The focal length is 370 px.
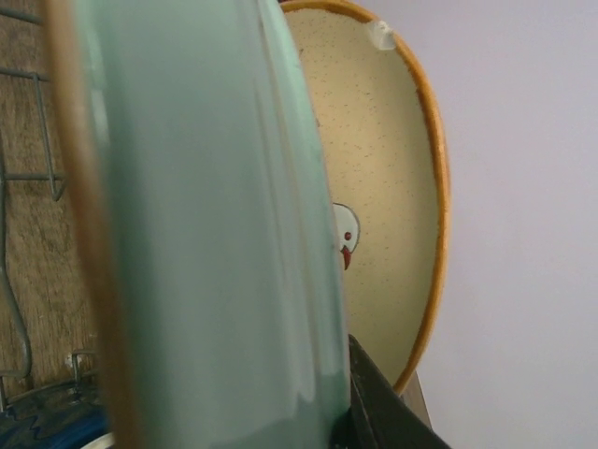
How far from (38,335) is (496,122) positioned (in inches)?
15.19

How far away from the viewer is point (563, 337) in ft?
1.043

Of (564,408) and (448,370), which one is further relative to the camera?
(448,370)

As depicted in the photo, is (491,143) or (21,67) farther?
(491,143)

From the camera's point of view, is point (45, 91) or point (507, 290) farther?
point (507, 290)

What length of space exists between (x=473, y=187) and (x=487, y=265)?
3.05 inches

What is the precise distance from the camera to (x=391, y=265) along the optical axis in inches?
5.34

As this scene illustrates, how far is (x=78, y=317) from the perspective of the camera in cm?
20.6

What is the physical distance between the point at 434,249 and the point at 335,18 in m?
0.095

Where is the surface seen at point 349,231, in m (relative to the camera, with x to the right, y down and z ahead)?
(0.022, 0.003, 0.155)

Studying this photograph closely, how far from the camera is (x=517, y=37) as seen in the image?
1.042 feet

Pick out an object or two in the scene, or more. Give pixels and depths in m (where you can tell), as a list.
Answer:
- bird plate [383, 168]: 0.138 m
- mint green plate [206, 234]

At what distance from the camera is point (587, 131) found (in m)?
0.291

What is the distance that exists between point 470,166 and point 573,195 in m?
0.088

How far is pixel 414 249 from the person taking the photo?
0.407 ft

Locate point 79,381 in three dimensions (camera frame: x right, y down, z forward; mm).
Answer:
(-119, 86, 198)

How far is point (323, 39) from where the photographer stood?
0.147m

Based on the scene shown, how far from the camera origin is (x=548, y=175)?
31.3 cm
